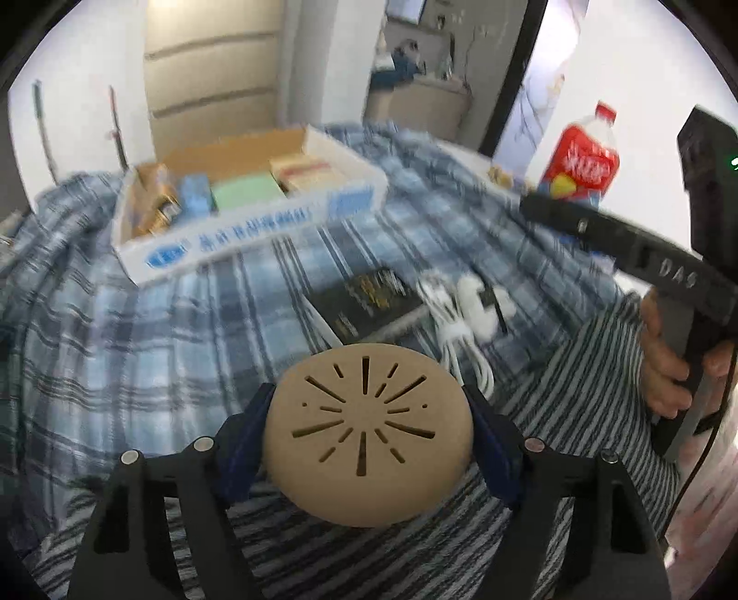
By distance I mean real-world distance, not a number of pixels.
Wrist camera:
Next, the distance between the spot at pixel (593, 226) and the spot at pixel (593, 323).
About 10.4 cm.
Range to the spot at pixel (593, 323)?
About 16.0 cm.
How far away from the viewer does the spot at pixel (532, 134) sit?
About 137.3 cm.
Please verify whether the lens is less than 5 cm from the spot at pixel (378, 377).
No.
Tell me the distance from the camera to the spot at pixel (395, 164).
About 34.8 cm.
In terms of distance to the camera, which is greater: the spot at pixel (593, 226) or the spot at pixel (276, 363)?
The spot at pixel (276, 363).
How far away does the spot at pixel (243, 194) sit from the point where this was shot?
About 24.6 cm.
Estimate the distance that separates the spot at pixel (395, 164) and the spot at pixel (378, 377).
About 33.3 cm.
